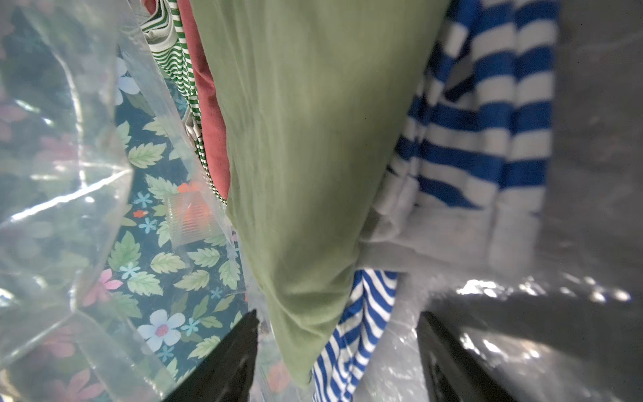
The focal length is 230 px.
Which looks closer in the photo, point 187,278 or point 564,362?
point 564,362

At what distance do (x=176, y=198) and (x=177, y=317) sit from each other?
0.268m

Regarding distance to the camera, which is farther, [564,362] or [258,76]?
[258,76]

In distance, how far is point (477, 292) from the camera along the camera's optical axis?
0.249ft

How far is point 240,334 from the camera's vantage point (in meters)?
0.088

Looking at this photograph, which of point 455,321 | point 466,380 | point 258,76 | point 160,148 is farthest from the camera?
point 160,148

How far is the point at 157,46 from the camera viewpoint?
281 millimetres

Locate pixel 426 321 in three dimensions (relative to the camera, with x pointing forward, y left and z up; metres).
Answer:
(0.085, -0.038, -0.044)

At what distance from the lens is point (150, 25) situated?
27.0 cm

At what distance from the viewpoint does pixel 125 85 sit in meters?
0.458

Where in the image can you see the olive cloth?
[306,156]

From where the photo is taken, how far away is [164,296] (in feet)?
1.722

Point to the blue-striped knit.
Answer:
[487, 122]

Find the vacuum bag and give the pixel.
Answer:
(69, 174)

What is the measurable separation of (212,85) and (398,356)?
0.281 metres

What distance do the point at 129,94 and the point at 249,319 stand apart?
582 mm

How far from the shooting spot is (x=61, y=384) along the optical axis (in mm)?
444

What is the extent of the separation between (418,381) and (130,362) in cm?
67.7

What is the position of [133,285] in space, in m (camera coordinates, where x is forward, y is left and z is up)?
(0.493, 0.427, -0.180)

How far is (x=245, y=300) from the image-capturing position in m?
0.622
